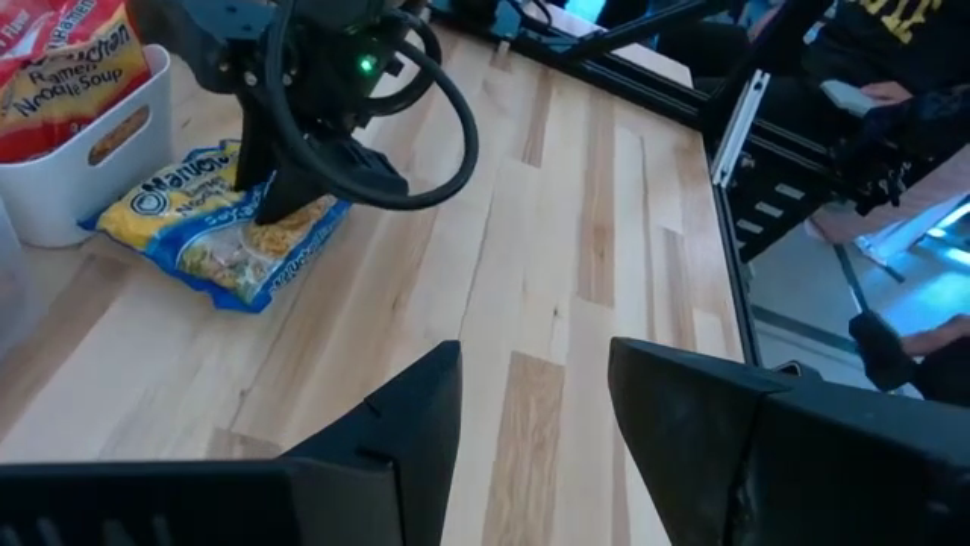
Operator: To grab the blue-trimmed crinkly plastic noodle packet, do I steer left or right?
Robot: left
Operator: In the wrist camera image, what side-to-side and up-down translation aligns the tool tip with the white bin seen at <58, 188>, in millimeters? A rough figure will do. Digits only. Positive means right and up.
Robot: [-255, +9]
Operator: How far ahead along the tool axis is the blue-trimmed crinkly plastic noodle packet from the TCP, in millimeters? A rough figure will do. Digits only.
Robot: 217
